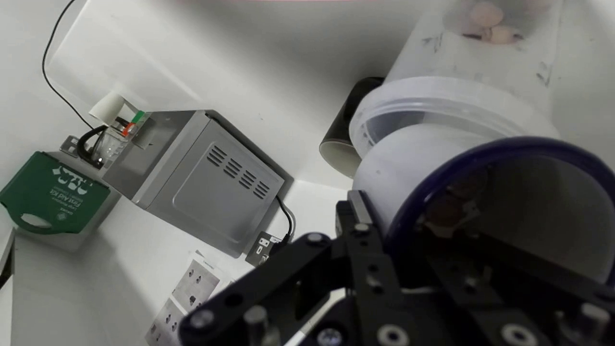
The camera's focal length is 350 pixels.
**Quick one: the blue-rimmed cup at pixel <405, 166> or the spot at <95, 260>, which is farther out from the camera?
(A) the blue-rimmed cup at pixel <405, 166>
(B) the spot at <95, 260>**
B

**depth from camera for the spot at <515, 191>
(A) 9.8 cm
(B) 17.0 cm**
B

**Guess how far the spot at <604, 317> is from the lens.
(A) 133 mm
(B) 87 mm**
B

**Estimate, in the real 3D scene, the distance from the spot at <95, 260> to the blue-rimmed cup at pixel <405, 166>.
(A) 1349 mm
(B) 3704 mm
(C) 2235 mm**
A

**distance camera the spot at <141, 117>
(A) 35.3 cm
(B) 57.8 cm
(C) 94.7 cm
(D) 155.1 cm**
C

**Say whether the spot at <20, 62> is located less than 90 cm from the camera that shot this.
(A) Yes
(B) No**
B

